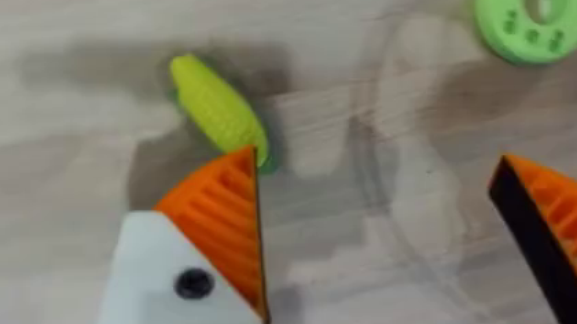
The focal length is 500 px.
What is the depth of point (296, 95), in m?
0.356
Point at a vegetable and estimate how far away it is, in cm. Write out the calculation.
Position in the image: (217, 106)
Edge pixels: (170, 62), (268, 160)
Size in pixels = sqrt((268 - 170)^2 + (160 - 62)^2) = 139 px
True size: about 9.0 cm
Depth = focal length * true size / size in pixels = 500 * 9.0 / 139 = 32.4 cm
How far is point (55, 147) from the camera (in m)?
0.325
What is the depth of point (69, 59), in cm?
32.7
